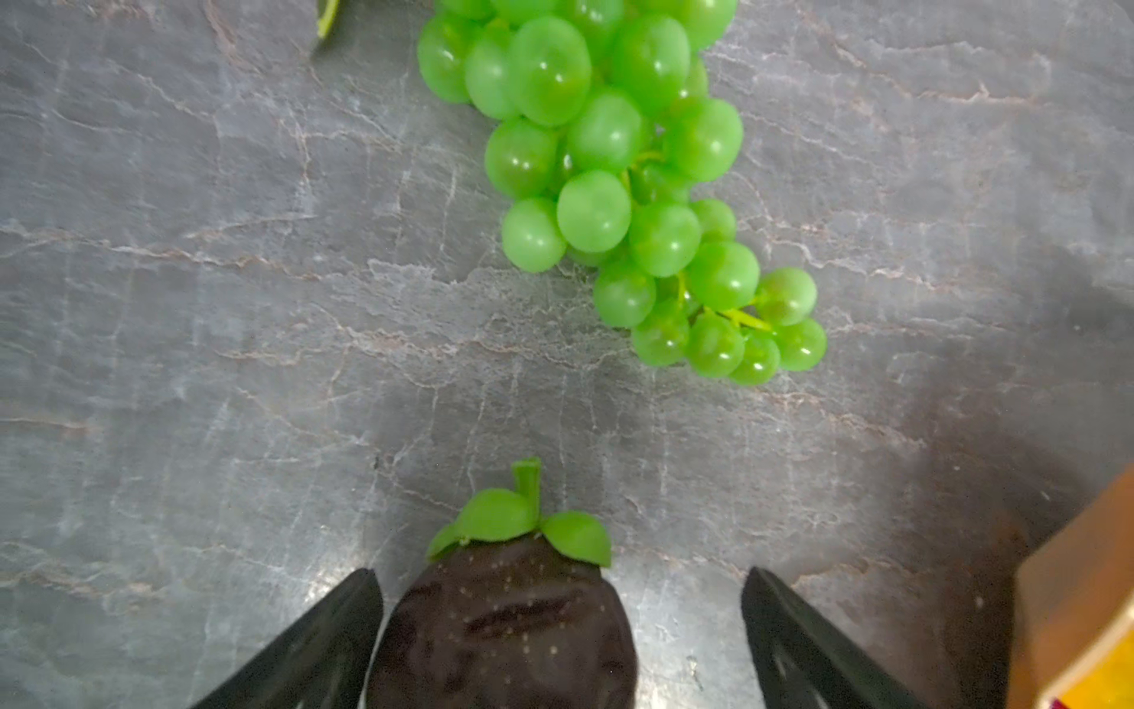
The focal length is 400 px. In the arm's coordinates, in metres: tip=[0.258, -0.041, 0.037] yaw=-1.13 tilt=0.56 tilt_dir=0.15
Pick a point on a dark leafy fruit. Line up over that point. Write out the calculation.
Dark leafy fruit: at (502, 627)
Spot straight below the gripper: (560, 590)
Error right in the image ≈ -0.014 m
Error up in the image ≈ -0.001 m
Image right, in the arm's axes = (cos(yaw), sin(yaw)) = (cos(-1.13), sin(-1.13)) = (0.427, -0.904)
Image up, in the arm's axes = (-sin(yaw), cos(yaw)) = (0.904, 0.427)
Move = error right × image right + error up × image up = -0.014 × (0.427, -0.904) + (-0.001) × (0.904, 0.427) = (-0.007, 0.012) m
Goal = tip + move = (0.258, -0.041) + (-0.007, 0.012) = (0.251, -0.029) m
Distance to move = √((-0.007)² + 0.012²) = 0.014 m
Already lined up (within 0.02 m)? 0.014 < 0.02, so yes
